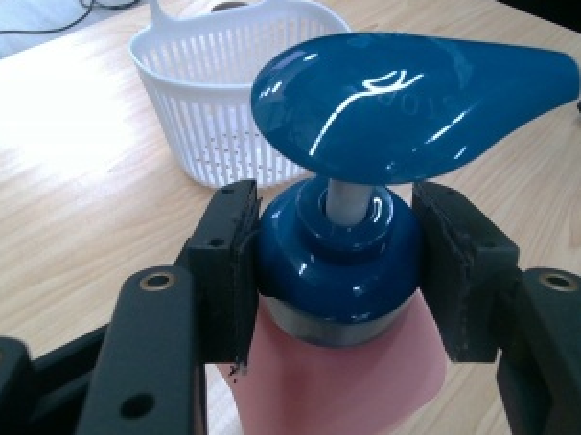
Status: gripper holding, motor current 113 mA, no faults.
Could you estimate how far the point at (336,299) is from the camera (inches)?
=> 3 inches from the camera.
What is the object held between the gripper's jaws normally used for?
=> Dispensing liquid, such as soap or lotion
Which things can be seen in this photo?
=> A pink bottle with a blue pump top, a white slotted basket, a dark cable and black gripper jaws are in view.
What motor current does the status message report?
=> 113 mA
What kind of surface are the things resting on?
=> They are on a light wood-grain tabletop.
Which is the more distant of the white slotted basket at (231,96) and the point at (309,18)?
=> Farther: the point at (309,18)
